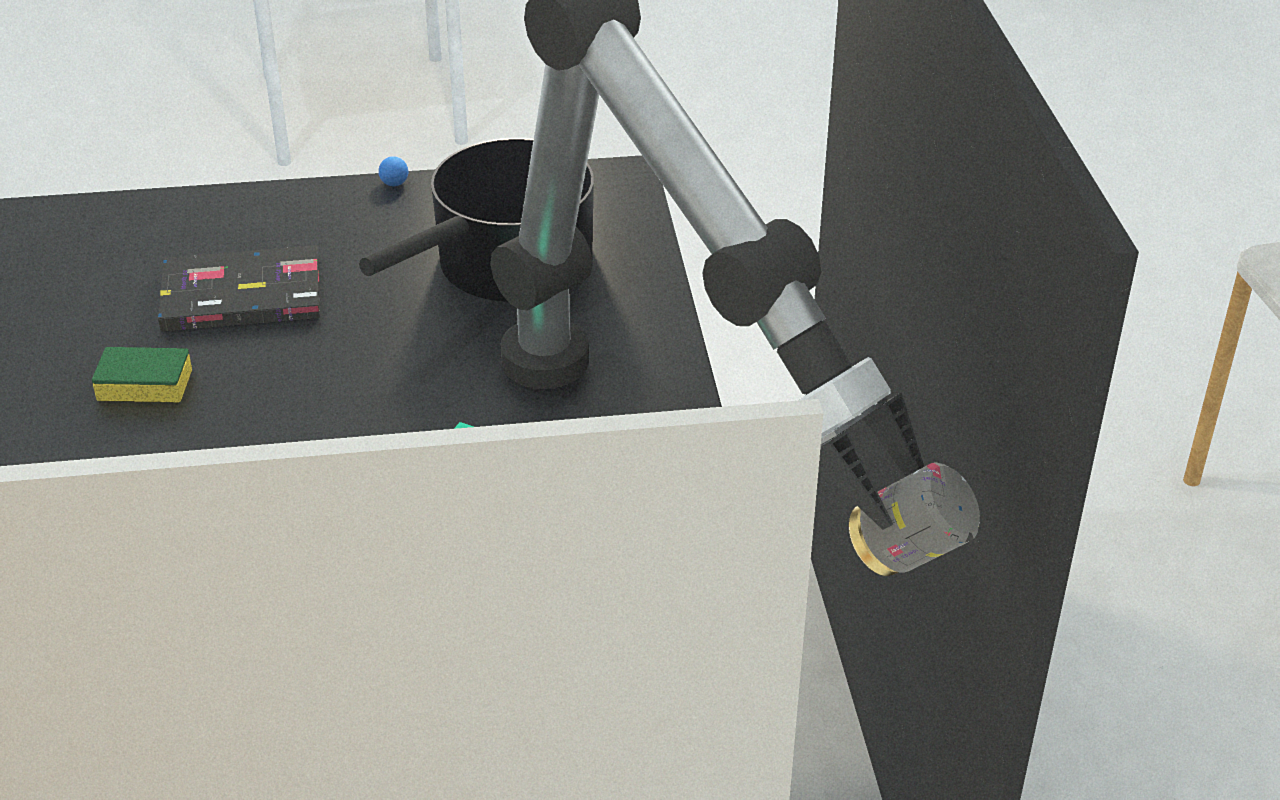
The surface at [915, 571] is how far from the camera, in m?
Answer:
2.2 metres
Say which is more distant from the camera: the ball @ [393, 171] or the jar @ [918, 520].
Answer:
The ball
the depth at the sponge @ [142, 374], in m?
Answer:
2.0 metres
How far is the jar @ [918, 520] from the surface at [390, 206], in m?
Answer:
1.0 metres
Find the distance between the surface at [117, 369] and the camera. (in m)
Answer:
2.0 metres
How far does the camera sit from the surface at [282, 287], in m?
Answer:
2.2 metres
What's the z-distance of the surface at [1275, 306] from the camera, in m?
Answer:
2.6 metres
